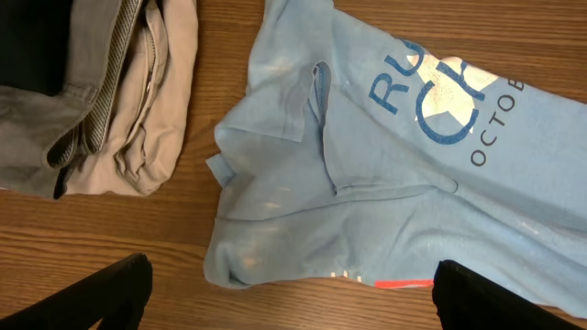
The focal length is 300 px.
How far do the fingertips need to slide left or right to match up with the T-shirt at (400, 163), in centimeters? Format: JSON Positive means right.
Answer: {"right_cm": 9.8}
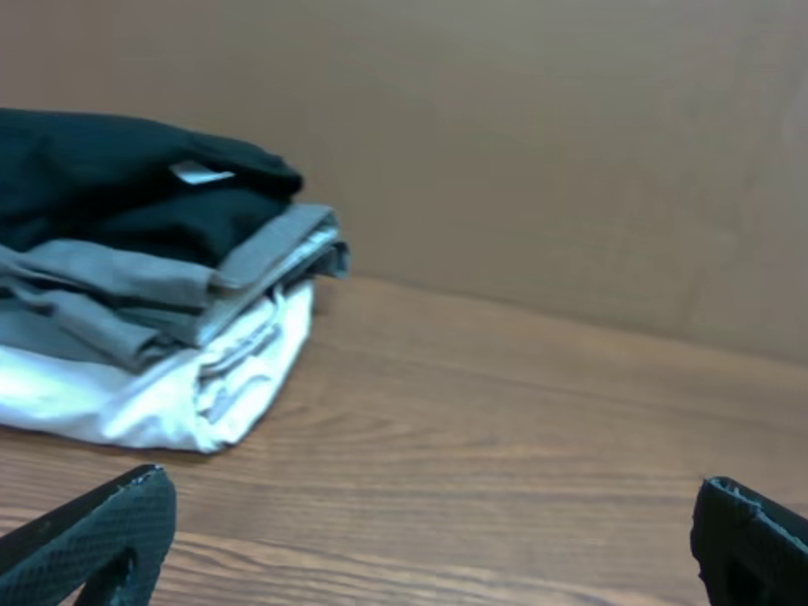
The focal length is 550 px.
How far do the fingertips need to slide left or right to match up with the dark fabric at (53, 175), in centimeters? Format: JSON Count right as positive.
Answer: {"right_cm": -21.6}
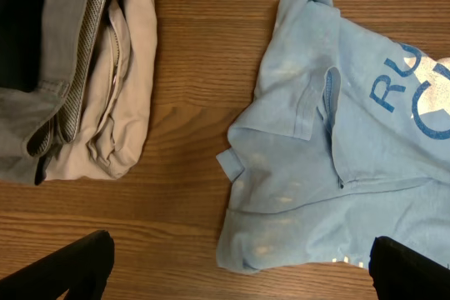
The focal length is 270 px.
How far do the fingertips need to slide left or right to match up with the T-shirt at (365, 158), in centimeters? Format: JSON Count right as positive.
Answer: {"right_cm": 11.4}
